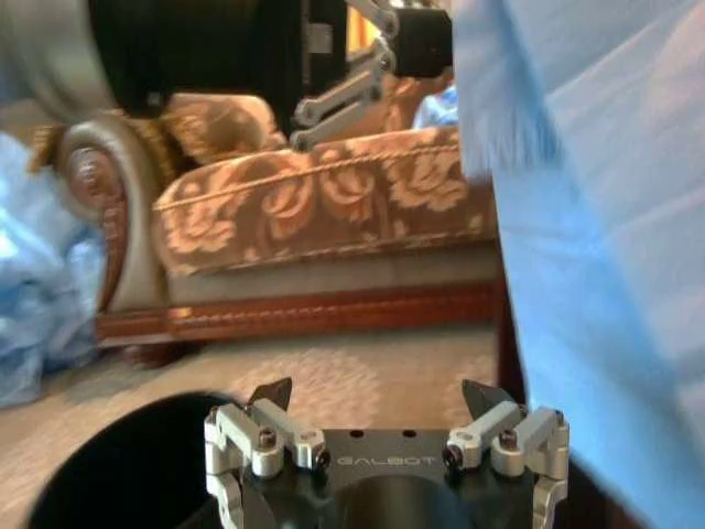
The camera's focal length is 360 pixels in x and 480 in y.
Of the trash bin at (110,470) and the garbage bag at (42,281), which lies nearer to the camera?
the trash bin
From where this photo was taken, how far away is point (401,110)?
1.44 meters
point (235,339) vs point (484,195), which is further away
point (235,339)
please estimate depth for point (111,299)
1.08 meters
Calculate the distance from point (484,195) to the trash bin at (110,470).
0.82 meters
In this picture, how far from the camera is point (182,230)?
0.95 meters
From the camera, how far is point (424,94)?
1.43 meters
